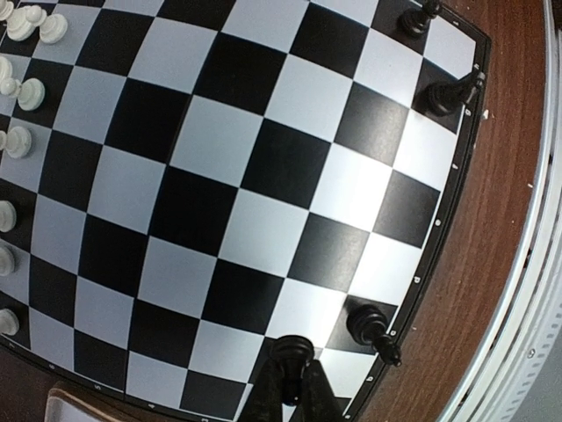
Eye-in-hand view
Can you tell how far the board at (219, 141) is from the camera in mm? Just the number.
118
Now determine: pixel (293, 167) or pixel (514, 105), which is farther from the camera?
pixel (514, 105)
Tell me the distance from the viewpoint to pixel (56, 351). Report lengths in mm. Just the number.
119
